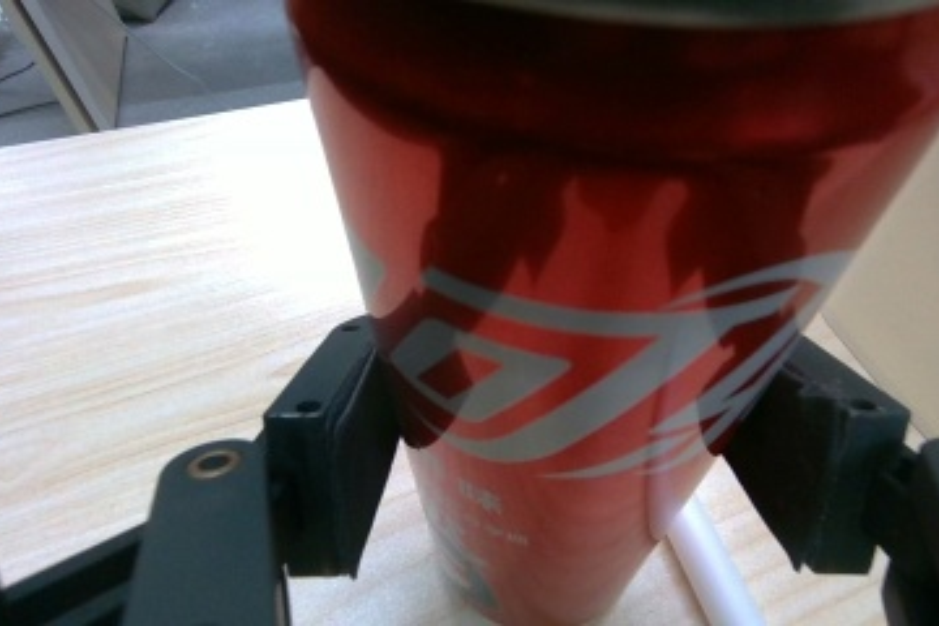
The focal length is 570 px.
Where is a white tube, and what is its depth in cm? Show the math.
Position in the image: (715, 580)
Opposite edges: (688, 580), (730, 559)
Span in pixels = √((730 − 688)² + (580 − 559)²) = 47 px
Actual span ≈ 1.2 cm
Depth = focal length × actual span ÷ span in pixels = 570 × 1.2 ÷ 47 = 14.6 cm
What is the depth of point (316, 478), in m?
0.067
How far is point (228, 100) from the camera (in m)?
1.450
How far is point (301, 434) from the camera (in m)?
0.065
